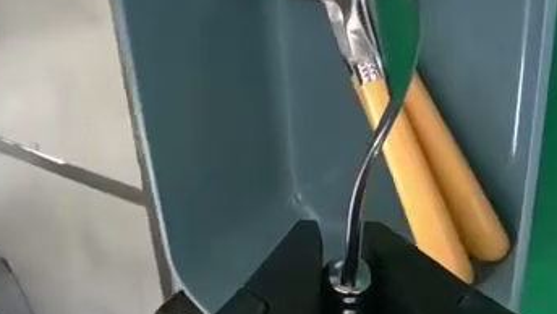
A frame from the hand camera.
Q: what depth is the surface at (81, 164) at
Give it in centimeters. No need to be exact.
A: 197
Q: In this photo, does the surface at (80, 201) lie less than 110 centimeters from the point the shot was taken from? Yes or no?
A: No
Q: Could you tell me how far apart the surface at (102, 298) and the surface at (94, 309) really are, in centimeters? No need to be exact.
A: 12
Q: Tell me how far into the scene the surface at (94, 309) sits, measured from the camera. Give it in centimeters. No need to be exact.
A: 235
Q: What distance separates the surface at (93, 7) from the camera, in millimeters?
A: 1599
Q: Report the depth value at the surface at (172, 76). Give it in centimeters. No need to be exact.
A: 21
